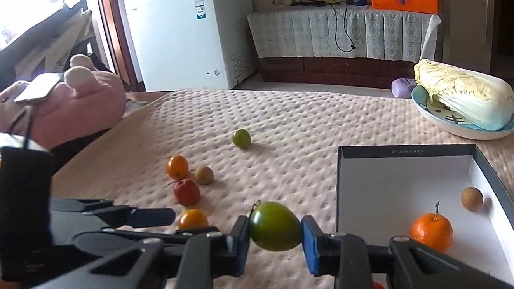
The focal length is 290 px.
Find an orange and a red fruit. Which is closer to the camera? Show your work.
Orange: pixel (432, 228), depth ≈ 20.9 cm
Red fruit: pixel (186, 190), depth ≈ 32.1 cm
Compare the depths: 20.9 < 32.1
Answer: orange
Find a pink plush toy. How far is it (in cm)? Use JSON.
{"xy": [86, 104], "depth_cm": 45.8}
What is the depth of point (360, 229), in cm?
25.9
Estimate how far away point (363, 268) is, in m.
0.07
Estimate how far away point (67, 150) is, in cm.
43.9
